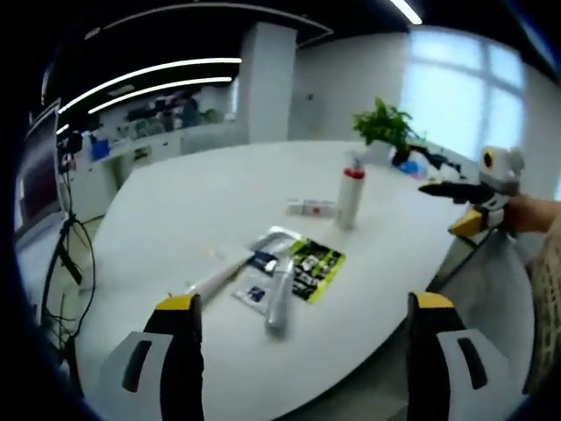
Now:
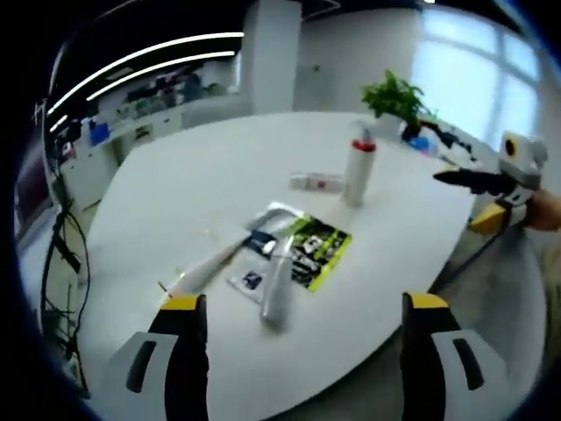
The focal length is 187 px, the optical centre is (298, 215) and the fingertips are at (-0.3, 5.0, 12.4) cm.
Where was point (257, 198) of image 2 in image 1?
[256, 223]
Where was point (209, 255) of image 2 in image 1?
[214, 272]
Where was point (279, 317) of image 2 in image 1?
[283, 324]
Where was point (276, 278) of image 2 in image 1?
[280, 291]
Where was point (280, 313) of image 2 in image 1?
[284, 321]
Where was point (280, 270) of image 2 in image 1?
[284, 284]
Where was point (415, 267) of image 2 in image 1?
[404, 281]
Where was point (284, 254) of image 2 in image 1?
[287, 270]
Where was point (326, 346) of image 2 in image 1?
[325, 350]
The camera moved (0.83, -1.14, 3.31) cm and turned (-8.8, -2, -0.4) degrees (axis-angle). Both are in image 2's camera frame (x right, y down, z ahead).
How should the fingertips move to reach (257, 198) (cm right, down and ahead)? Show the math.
Same point in image 1: (256, 223)
Lens distortion: small
With the camera's turn undone = (256, 223) rotated by (8.8, 2, 0.4) degrees = (263, 194)
Parallax in x = 263 − 257 = 6 px, too small to triangulate
Depth ≈ 36.7 cm
Right of the camera ≈ -8.2 cm
Down from the camera ≈ -3.5 cm
From the fingertips = (right, down, depth) − fingertips = (-8.2, -3.5, 36.7) − (-0.3, 5.0, 12.4) = (-7.9, -8.5, 24.3) cm
Between the fingers? no
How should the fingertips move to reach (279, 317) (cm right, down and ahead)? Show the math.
Same point in image 1: (283, 324)
Lens distortion: too large to triangulate
Depth ≈ 17.4 cm
Right of the camera ≈ -2.0 cm
Down from the camera ≈ 10.6 cm
From the fingertips = (right, down, depth) − fingertips = (-2.0, 10.6, 17.4) − (-0.3, 5.0, 12.4) = (-1.7, 5.6, 5.0) cm
Between the fingers? no
